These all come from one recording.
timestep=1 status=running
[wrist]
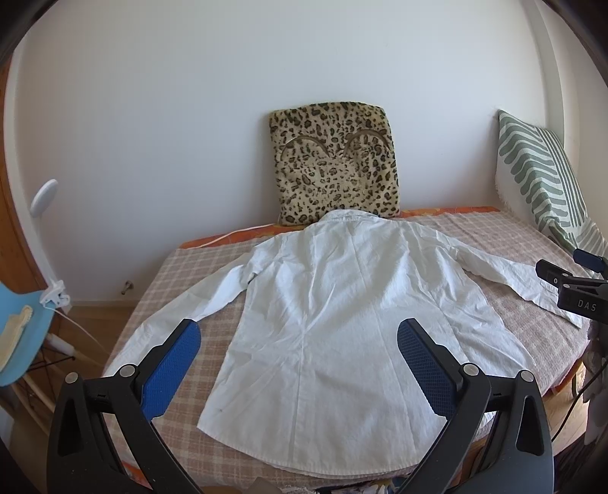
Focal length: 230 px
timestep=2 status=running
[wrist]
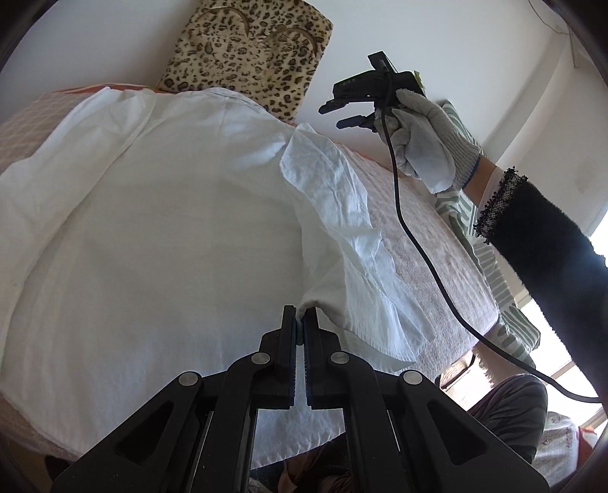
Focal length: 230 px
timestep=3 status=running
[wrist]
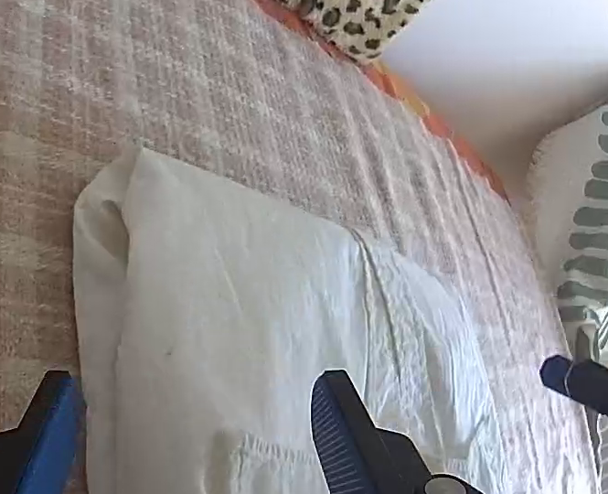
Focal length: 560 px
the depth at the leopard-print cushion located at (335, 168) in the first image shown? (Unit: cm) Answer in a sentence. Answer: The leopard-print cushion located at (335, 168) in the first image shown lies at roughly 63.0 centimetres from the camera.
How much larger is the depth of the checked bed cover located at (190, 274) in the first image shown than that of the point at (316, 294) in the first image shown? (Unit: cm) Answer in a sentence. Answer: The extra depth of the checked bed cover located at (190, 274) in the first image shown over the point at (316, 294) in the first image shown is 13.2 centimetres.
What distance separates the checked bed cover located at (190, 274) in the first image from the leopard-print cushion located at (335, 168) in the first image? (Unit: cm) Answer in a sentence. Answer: The checked bed cover located at (190, 274) in the first image and the leopard-print cushion located at (335, 168) in the first image sit about 48.2 centimetres from each other.
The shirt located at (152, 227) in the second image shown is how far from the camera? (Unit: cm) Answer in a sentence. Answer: The depth of the shirt located at (152, 227) in the second image shown is 13.3 centimetres.
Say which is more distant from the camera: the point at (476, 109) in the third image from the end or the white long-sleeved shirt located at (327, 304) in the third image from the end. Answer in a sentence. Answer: Of the two, the point at (476, 109) in the third image from the end and the white long-sleeved shirt located at (327, 304) in the third image from the end, the farther is the point at (476, 109) in the third image from the end.
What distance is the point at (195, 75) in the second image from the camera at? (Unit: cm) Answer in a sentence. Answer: The point at (195, 75) in the second image appears at a camera distance of 37.5 centimetres.
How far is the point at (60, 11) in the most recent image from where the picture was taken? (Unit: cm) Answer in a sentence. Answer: From the lens, the point at (60, 11) in the most recent image is about 21.4 centimetres away.
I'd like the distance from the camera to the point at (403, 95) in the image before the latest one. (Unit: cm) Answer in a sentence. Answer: The distance from the camera to the point at (403, 95) in the image before the latest one is 20.2 centimetres.
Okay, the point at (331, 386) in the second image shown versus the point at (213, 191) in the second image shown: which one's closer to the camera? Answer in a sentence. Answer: Between the point at (331, 386) in the second image shown and the point at (213, 191) in the second image shown, the lens is nearest to the point at (331, 386) in the second image shown.
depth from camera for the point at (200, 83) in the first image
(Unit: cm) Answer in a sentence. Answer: Along the camera's viewing axis, the point at (200, 83) in the first image is 52.4 centimetres out.
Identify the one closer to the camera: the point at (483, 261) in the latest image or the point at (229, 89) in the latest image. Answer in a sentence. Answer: Of the point at (229, 89) in the latest image and the point at (483, 261) in the latest image, the one nearer the lens is the point at (229, 89) in the latest image.
